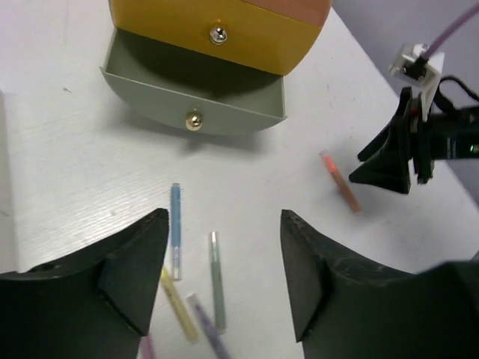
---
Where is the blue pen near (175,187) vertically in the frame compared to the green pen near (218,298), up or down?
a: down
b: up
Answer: b: up
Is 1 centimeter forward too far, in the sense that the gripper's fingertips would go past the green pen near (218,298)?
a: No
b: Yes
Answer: a: No
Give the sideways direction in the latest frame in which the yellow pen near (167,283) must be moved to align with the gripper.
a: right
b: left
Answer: a: right
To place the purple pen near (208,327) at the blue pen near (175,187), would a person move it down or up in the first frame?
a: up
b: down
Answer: a: up
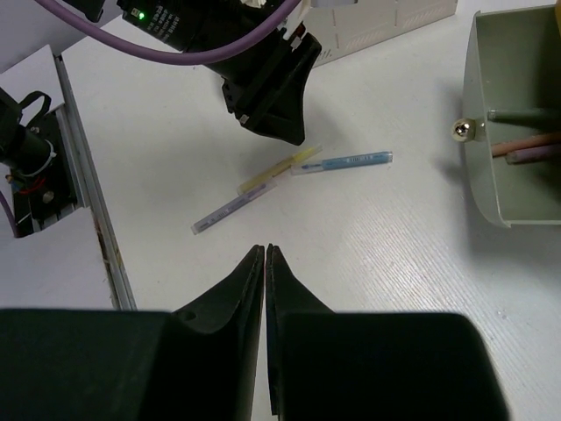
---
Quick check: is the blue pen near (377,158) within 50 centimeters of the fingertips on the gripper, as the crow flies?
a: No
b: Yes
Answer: b: Yes
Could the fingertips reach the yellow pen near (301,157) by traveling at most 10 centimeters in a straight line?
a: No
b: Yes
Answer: a: No
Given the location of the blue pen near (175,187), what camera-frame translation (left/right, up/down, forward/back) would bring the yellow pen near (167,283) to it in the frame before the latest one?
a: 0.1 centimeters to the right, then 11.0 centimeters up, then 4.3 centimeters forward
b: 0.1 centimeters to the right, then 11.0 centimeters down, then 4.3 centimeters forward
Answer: a: 0.1 centimeters to the right, then 11.0 centimeters up, then 4.3 centimeters forward
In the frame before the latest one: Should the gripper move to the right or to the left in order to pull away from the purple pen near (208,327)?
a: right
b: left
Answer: a: right
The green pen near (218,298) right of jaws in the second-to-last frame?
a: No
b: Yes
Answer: a: No
